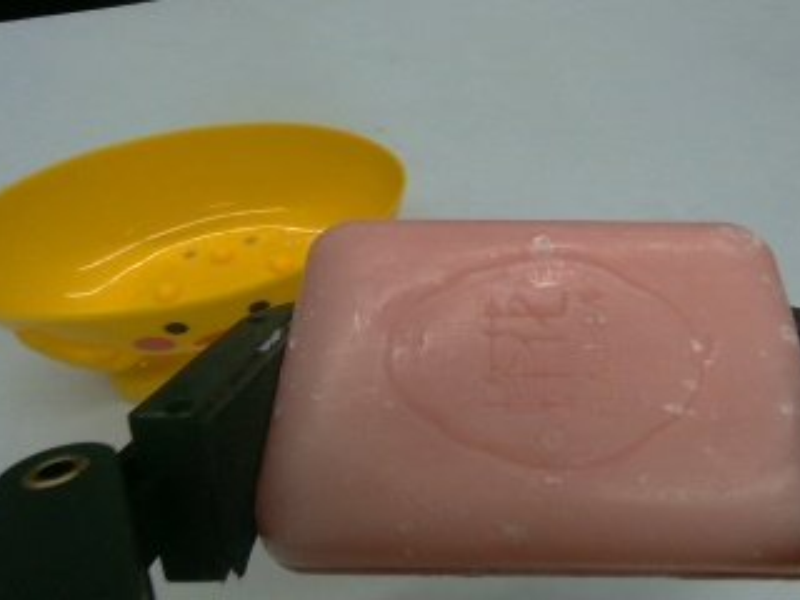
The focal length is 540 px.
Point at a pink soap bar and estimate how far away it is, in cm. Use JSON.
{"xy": [548, 411], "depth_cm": 7.1}
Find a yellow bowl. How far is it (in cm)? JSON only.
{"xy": [143, 243], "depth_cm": 18.1}
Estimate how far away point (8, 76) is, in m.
0.281
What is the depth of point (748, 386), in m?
0.073
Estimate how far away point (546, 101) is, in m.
0.304
